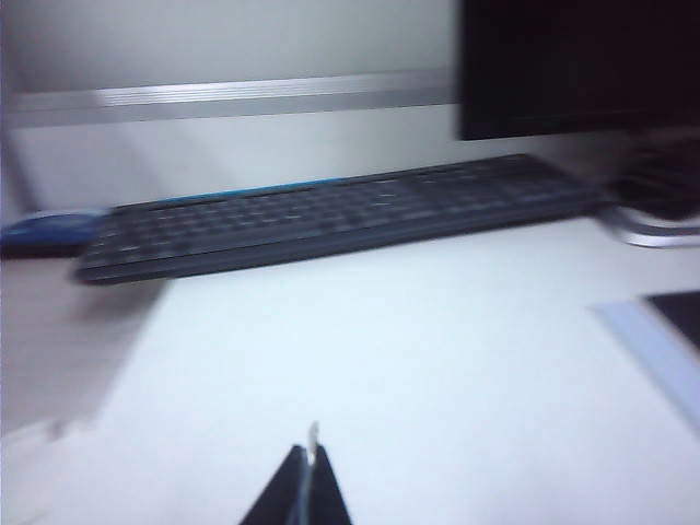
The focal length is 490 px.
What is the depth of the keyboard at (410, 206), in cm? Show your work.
Actual span ~ 42.7 cm
Endpoints: (85, 249), (586, 184)
Span in the image = sqrt((586 - 85)**2 + (249 - 184)**2) = 505 px
Depth = focal length * actual span / span in the image = 490 * 42.7 / 505 = 41.4 cm
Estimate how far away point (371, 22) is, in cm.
53.9
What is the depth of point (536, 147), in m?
0.559
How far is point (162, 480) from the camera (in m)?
0.226
